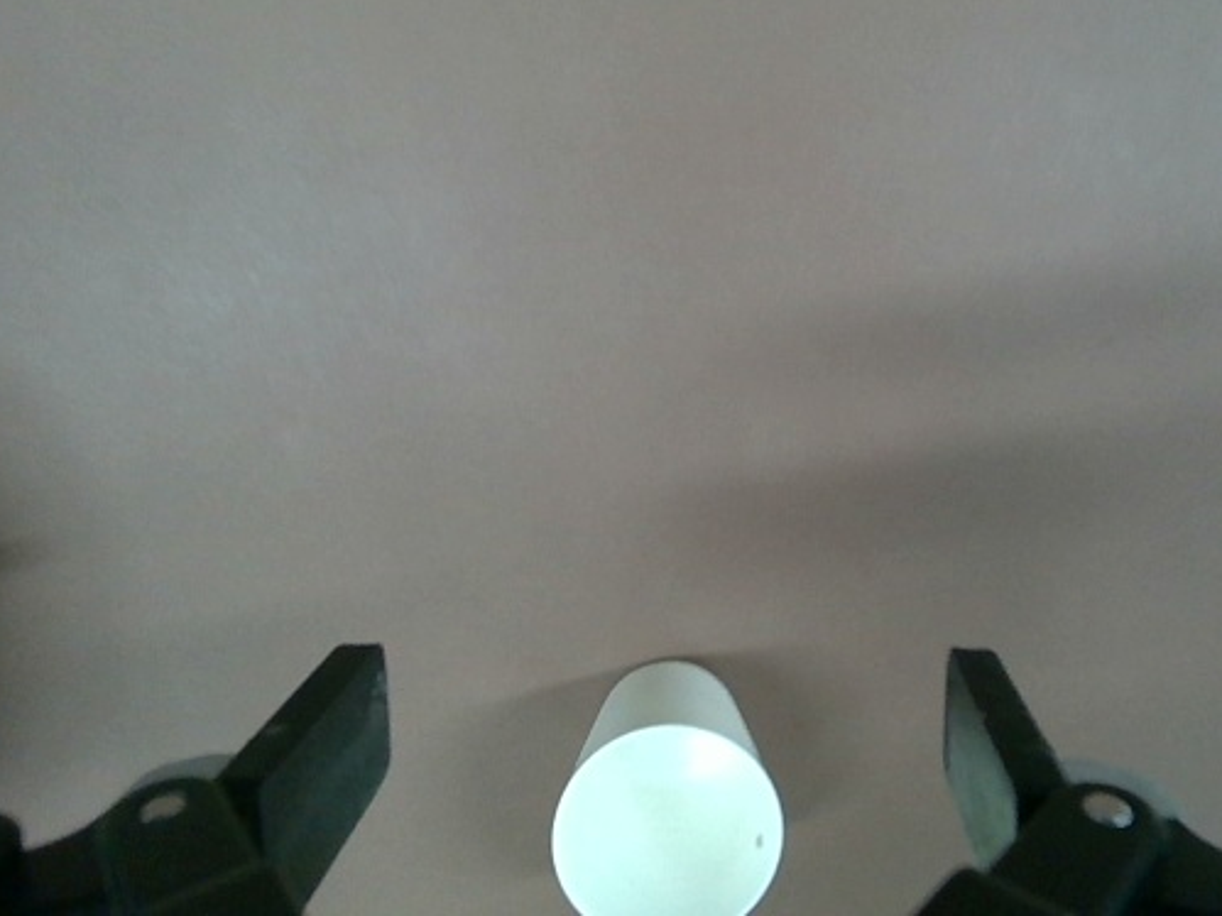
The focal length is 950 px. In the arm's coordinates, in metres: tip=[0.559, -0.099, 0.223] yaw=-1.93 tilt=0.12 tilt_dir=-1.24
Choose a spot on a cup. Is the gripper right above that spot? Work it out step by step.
Cup: pixel (667, 821)
Spot straight below the gripper: (652, 483)
Gap right in the picture ≈ 0.003 m
Gap up in the picture ≈ -0.105 m
Picture right, in the arm's axes = (cos(yaw), sin(yaw)) = (cos(-1.93), sin(-1.93)) = (-0.352, -0.936)
Picture up, in the arm's axes = (-sin(yaw), cos(yaw)) = (0.936, -0.352)
Move = gap right × picture right + gap up × picture up = 0.003 × (-0.352, -0.936) + (-0.105) × (0.936, -0.352) = (-0.099, 0.034) m
New position = tip + move = (0.559, -0.099) + (-0.099, 0.034) = (0.460, -0.065) m
Length of the move = √((-0.099)² + 0.034²) = 0.105 m
Lined up (within 0.02 m)? 0.105 ≥ 0.02, so no
